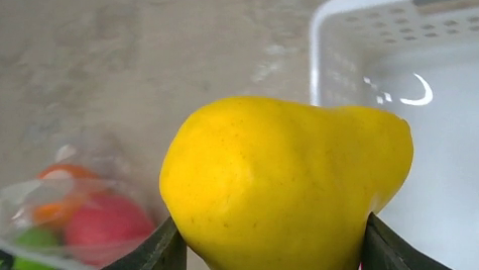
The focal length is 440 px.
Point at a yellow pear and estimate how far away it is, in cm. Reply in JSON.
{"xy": [285, 188], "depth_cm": 11.3}
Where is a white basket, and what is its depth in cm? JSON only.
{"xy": [352, 16], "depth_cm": 28.3}
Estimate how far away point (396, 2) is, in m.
0.26
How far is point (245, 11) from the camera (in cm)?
40.9
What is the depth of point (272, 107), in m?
0.12
